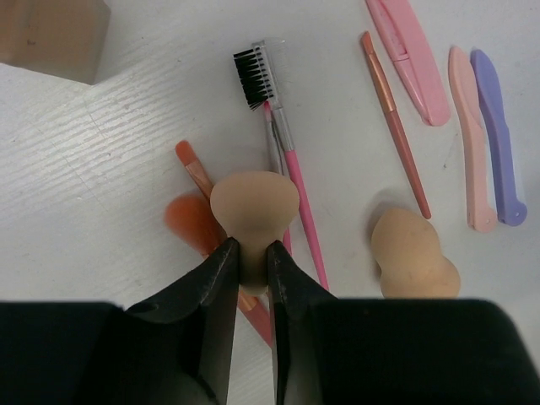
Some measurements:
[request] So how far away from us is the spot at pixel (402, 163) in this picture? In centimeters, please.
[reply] about 17.2 cm
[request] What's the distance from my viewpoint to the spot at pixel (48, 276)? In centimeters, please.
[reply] about 15.1 cm
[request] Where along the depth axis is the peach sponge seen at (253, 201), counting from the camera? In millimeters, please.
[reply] about 132 mm
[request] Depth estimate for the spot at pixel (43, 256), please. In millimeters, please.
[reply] about 148 mm
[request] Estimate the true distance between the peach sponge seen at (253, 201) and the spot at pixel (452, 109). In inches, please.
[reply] about 4.7 in
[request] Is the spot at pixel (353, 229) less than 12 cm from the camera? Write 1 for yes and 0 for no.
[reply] 0
